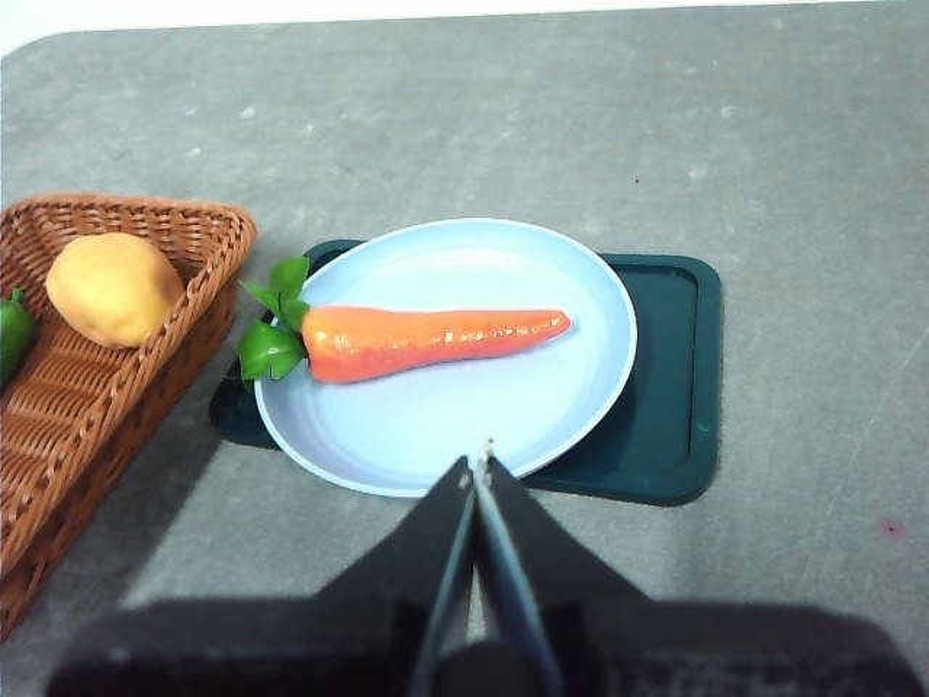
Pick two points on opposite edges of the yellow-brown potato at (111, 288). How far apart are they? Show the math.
Real size ≈ 6.5 cm
Opposite edges: (75, 330), (152, 243)
Apparent size = √((152 - 75)² + (330 - 243)²) = 116 px
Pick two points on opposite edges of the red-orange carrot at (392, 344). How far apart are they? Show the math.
Real size ≈ 12.2 cm
Opposite edges: (304, 344), (540, 344)
Apparent size = 540 - 304 = 236 px
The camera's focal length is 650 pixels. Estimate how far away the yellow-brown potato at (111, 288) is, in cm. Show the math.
Depth = focal length × real size / apparent size = 650 × 6.5 / 116 = 36.4 cm
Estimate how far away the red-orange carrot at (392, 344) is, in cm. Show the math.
Depth = focal length × real size / apparent size = 650 × 12.2 / 236 = 33.6 cm
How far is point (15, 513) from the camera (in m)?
0.260
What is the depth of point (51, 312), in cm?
42.8
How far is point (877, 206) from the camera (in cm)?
40.7
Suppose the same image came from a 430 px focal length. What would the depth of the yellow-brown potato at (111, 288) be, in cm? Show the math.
Depth = focal length × real size / apparent size = 430 × 6.5 / 116 = 24.1 cm
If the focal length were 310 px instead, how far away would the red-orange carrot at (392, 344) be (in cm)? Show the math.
Depth = focal length × real size / apparent size = 310 × 12.2 / 236 = 16.0 cm
